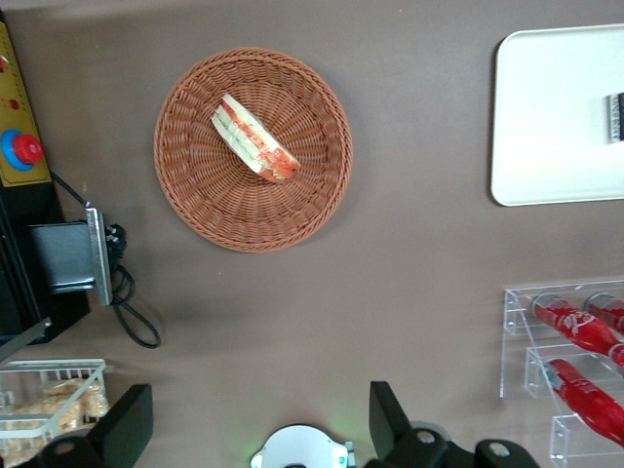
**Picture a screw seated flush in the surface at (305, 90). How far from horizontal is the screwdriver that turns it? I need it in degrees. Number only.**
43

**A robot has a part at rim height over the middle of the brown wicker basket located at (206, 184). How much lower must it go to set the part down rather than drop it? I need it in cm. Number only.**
4.8

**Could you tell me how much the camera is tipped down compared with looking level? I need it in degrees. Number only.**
79

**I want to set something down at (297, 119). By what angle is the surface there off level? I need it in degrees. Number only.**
7

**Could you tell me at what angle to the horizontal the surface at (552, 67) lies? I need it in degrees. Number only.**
0

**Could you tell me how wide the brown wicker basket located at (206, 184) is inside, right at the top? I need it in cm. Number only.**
27.2

